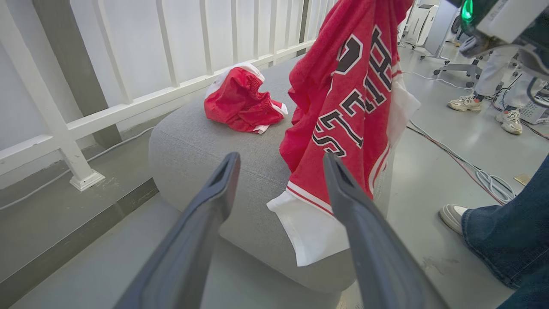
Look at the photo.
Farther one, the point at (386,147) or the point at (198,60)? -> The point at (198,60) lies farther out.
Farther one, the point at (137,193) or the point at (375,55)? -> The point at (137,193) lies farther out.
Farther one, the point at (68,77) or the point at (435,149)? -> The point at (435,149) lies farther out.
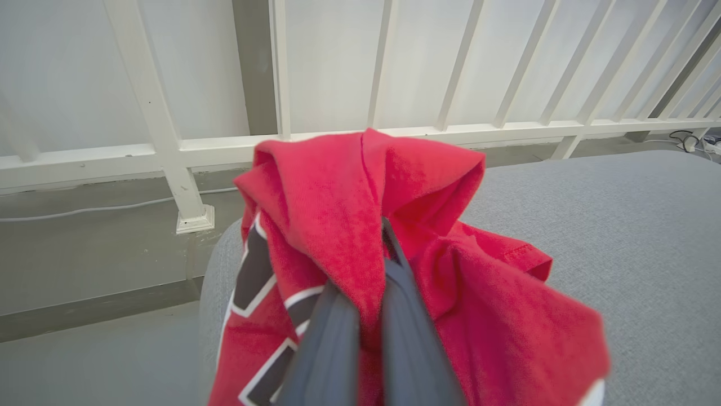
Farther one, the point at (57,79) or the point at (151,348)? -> The point at (57,79) lies farther out.
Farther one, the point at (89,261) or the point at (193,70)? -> The point at (193,70) lies farther out.
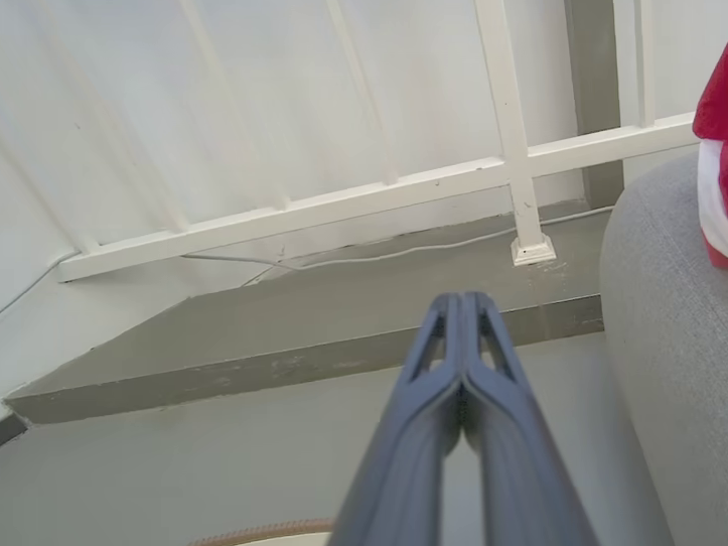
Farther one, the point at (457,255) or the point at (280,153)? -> The point at (280,153) lies farther out.
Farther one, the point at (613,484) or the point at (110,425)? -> The point at (110,425) lies farther out.
